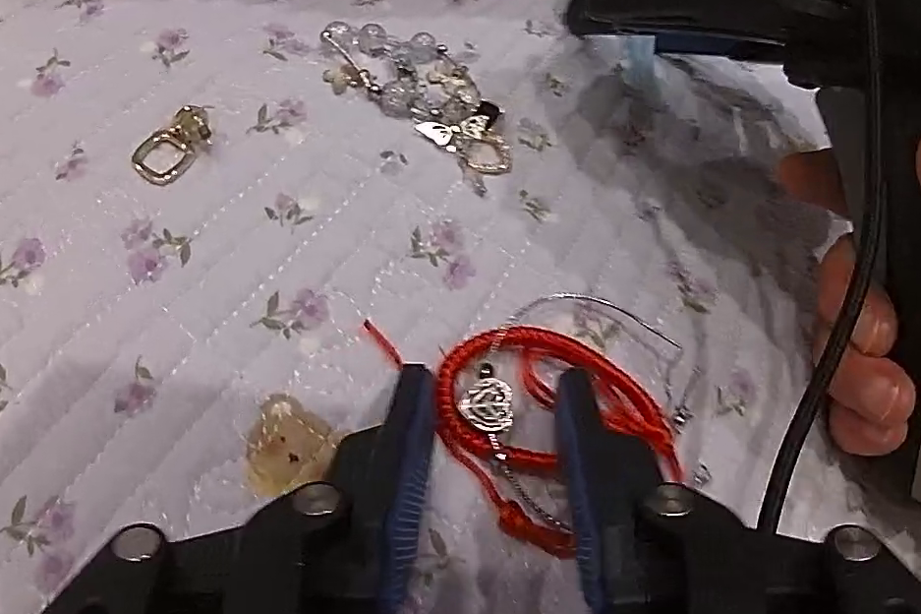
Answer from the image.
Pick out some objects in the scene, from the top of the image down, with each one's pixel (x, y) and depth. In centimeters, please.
- gold metal clasp: [190, 132], 14.5 cm
- red braided bracelet: [627, 407], 13.4 cm

